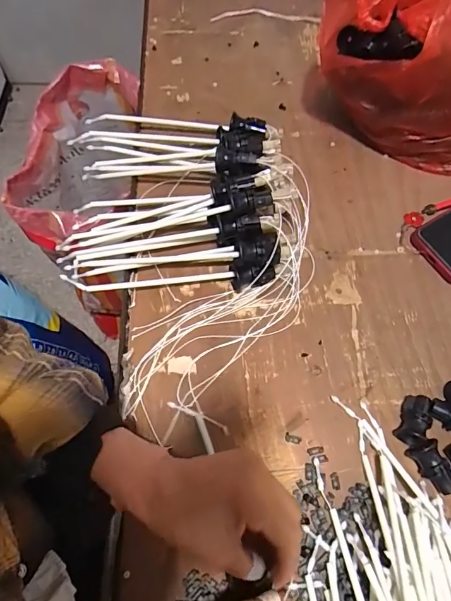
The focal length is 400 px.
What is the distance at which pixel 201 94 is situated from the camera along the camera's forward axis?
0.585 meters

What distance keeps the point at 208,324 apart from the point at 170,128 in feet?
0.895

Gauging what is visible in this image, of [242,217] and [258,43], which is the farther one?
[258,43]

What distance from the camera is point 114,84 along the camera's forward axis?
0.720 m

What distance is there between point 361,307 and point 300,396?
124 millimetres

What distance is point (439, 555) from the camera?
0.299 meters

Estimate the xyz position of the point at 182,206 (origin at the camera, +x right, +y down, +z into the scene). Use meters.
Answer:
(-0.047, -0.105, 0.467)

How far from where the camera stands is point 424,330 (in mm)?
430

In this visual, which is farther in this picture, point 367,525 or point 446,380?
point 446,380

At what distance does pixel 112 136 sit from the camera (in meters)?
0.513

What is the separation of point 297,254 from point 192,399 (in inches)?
7.27

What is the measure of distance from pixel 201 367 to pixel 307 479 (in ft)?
0.484

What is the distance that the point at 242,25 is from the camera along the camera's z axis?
2.164 ft

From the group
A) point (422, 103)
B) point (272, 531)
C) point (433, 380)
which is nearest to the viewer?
point (272, 531)

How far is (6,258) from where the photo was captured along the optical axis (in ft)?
4.110

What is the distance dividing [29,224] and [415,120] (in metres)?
0.549

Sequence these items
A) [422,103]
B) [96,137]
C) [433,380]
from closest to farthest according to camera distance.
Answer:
[433,380] → [422,103] → [96,137]

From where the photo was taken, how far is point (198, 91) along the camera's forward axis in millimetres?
587

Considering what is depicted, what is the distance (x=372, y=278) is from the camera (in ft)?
1.497

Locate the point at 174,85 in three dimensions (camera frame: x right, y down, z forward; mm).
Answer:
(-69, -299, 591)

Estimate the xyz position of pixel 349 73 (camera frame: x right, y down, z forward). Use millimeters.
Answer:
(140, -252, 461)

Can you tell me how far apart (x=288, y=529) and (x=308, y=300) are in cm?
25.2

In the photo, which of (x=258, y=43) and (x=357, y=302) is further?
(x=258, y=43)
